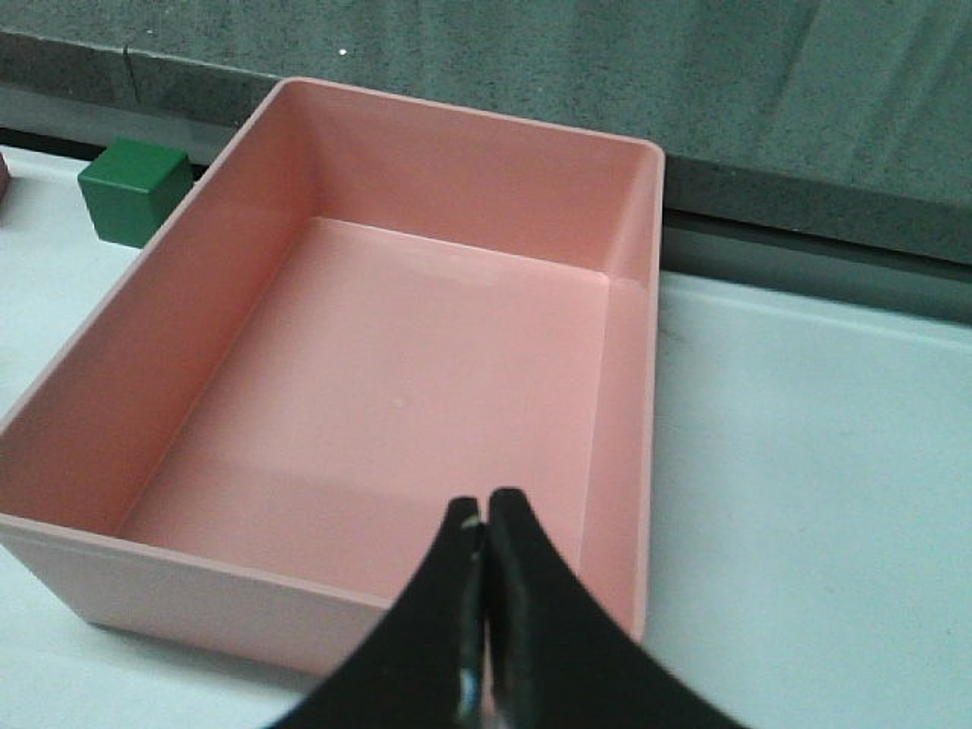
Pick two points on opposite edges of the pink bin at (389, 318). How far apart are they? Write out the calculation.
Real size ~ 24.5 cm
Edge pixels: (52, 365), (651, 389)
Size in the image = sqrt((651 - 52)**2 + (389 - 365)**2) = 599 px
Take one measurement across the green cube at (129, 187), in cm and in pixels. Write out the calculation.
Real size ~ 6.8 cm
Edge pixels: (96, 228), (163, 147)
Size in the image = sqrt((163 - 96)**2 + (228 - 147)**2) = 105 px
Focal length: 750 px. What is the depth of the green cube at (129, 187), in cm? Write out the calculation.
Depth = focal length * real size / size in the image = 750 * 6.8 / 105 = 48.6 cm
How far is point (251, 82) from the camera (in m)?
0.48
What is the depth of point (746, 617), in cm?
36.3
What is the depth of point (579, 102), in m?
0.50
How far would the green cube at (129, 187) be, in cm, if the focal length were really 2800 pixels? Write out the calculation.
Depth = focal length * real size / size in the image = 2800 * 6.8 / 105 = 181.3 cm
